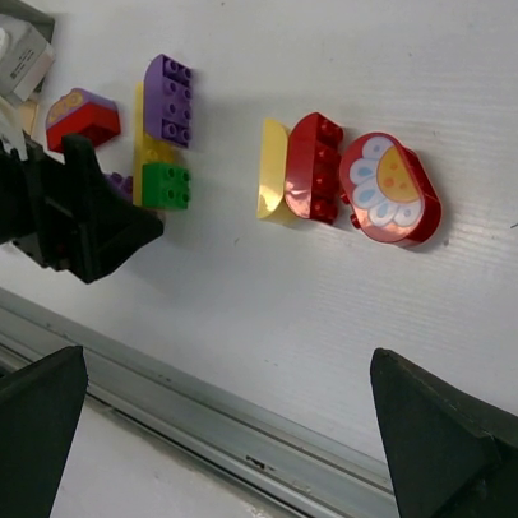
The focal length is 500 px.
Projected onto the approach axis, the distance from the fingertips to the metal rail seen at [248, 439] comes to 7.5 cm.
